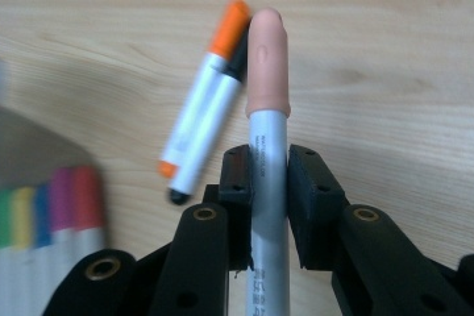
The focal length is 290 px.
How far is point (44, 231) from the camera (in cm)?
19.6
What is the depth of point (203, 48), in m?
0.221
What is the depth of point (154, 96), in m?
0.222
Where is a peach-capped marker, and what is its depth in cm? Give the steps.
Position in the image: (269, 109)
Endpoints: (252, 161), (286, 161)
Size in the image = 286 − 252 = 34 px
Real size ≈ 1.2 cm
Depth = focal length × real size / size in the image = 290 × 1.2 / 34 = 10.2 cm
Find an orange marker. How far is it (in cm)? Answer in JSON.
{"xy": [236, 17], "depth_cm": 19.8}
